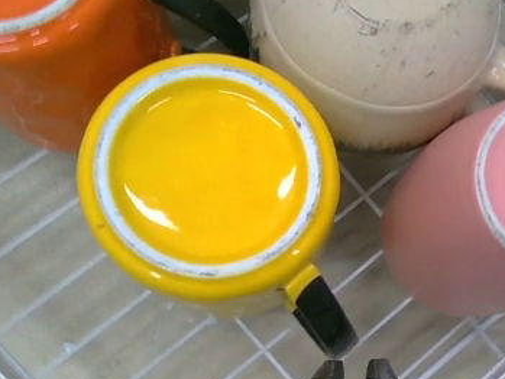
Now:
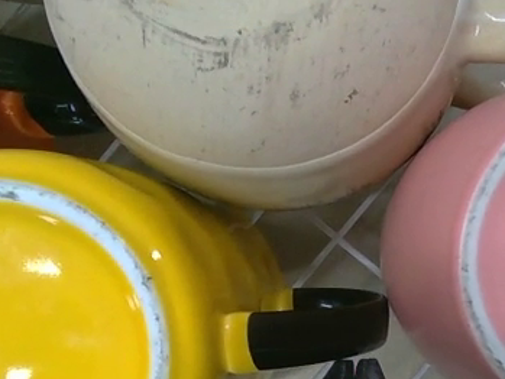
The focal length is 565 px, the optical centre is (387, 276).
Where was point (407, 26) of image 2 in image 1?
[466, 45]
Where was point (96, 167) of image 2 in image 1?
[276, 76]
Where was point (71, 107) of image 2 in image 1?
hidden
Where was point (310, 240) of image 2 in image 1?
hidden
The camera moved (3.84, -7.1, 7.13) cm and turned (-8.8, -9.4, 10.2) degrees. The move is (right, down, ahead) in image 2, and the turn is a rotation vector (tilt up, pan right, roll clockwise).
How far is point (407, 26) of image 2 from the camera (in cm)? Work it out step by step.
In image 1: (466, 45)
Lens distortion: small
Corrected for the turn = (466, 45) rotated by (8.8, 9.4, -10.2) degrees = (518, -94)
Parallax in y = -94 - 26 = -120 px
Pixels from centre = -94 - 276 = -370 px
Depth = (focal length * move down - pixels from centre * move ahead) / parallax = (565 * (-7.1) - (-370) * 7.13) / (-120) = (-4011.5 - (-2638.1)) / (-120) = -1373.4 / (-120) = 11.4 cm
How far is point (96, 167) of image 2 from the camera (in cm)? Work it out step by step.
In image 1: (276, 76)
Lens distortion: small
Corrected for the turn = (276, 76) rotated by (8.8, 9.4, -10.2) degrees = (323, -5)
Parallax in x = 323 - 96 = 227 px
Pixels from centre = 323 - 387 = -64 px
Depth = (focal length * move right - pixels from centre * move ahead) / parallax = (565 * 3.84 - (-64) * 7.13) / 227 = (2169.6 - (-456.32)) / 227 = 2625.92 / 227 = 11.6 cm
